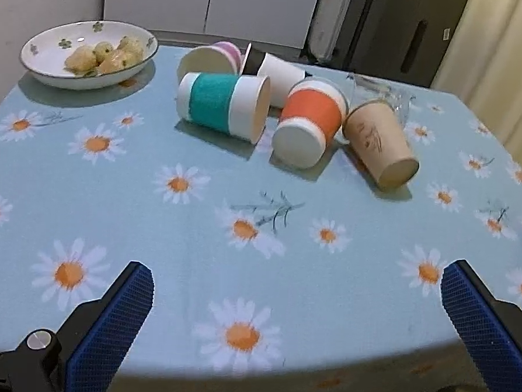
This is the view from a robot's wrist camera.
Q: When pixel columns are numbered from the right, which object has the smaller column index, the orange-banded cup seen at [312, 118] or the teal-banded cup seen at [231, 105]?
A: the orange-banded cup
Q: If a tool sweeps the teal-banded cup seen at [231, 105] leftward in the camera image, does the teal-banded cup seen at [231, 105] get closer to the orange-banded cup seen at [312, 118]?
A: no
